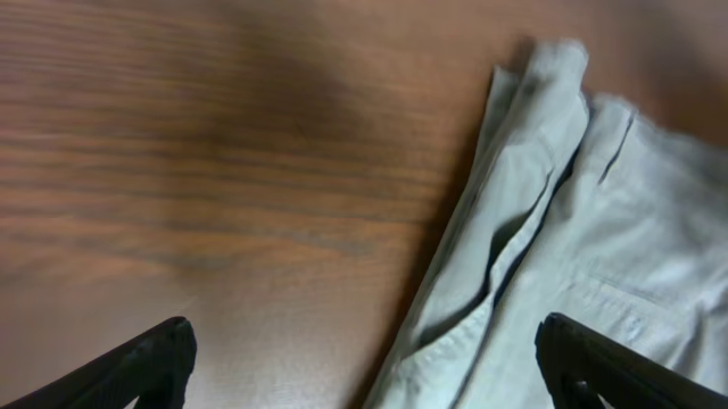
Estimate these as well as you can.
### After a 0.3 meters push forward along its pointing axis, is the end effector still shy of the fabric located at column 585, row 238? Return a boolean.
false

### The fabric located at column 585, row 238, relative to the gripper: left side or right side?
Hmm, right.

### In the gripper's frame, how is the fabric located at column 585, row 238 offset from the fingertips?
Move 0.163 meters to the right, 0.071 meters down and 0.165 meters forward.

